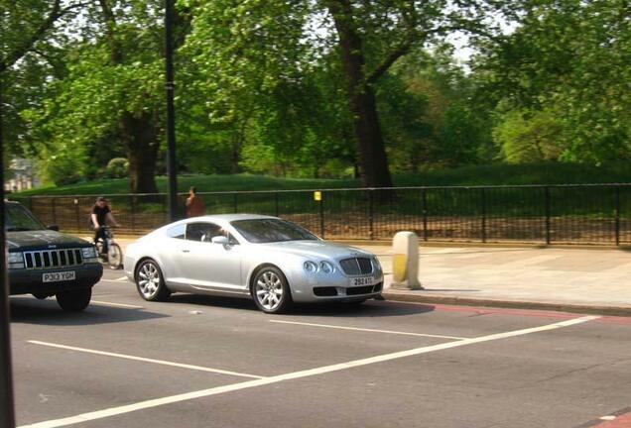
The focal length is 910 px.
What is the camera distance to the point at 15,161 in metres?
53.0

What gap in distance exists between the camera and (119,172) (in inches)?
3004

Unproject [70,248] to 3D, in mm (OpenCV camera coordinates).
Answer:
(-3498, 490, 13055)

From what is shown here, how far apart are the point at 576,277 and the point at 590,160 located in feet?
62.9

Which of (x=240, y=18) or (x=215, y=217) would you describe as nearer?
(x=215, y=217)

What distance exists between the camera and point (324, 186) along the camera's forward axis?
128 ft

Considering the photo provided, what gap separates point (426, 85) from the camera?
7369cm

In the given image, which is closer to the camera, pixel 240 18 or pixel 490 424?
pixel 490 424

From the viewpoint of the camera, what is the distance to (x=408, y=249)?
49.5ft

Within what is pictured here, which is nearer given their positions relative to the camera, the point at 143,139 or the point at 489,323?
the point at 489,323

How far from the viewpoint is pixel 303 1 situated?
79.4ft

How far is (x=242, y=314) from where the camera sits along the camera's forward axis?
13.2 m

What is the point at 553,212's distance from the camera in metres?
21.7

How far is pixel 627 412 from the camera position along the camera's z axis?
6.91 meters

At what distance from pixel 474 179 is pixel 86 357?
27.6m

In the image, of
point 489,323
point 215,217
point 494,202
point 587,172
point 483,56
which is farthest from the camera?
point 587,172

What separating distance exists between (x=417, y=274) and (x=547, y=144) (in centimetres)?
4967

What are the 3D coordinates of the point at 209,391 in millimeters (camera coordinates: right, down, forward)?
(-920, 1550, 7945)

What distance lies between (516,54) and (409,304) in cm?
1523

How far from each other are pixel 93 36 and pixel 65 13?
149 cm

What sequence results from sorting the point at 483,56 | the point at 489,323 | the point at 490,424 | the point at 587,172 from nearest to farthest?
the point at 490,424, the point at 489,323, the point at 483,56, the point at 587,172

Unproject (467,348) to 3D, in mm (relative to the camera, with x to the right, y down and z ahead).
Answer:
(1677, 1480, 10047)

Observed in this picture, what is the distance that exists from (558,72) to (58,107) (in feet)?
59.5
